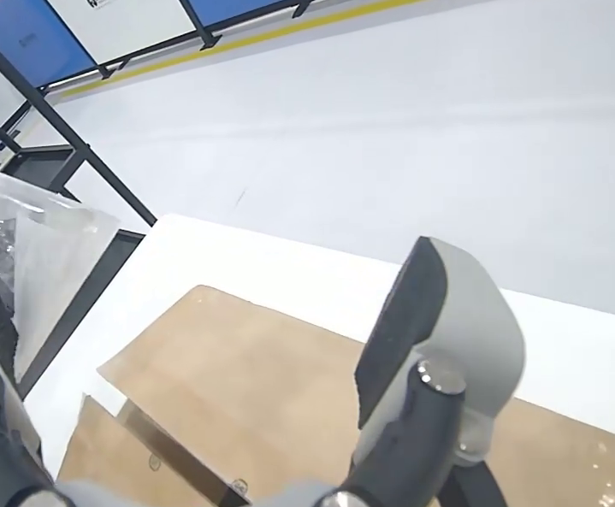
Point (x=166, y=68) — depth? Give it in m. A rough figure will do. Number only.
2.79
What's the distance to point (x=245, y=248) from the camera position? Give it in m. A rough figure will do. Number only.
0.61
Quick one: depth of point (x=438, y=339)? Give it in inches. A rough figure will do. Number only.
3
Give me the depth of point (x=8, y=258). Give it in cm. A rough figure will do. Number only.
10
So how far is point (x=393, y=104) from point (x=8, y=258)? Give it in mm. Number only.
1596
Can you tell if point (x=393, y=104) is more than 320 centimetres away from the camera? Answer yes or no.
no
